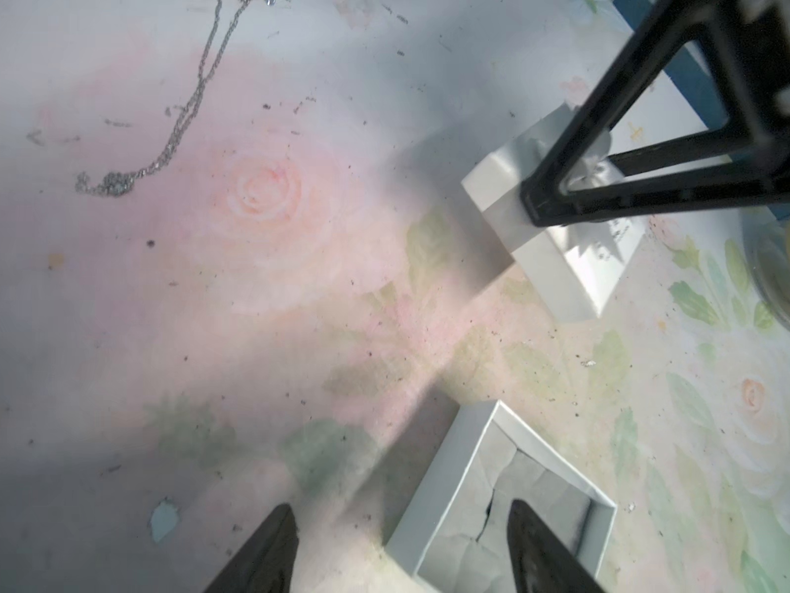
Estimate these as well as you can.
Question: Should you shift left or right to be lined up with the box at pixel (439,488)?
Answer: Right.

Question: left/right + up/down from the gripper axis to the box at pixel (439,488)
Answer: Right: 0.6 in, then down: 1.3 in.

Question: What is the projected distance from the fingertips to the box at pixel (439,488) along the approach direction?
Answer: 1.2 in.

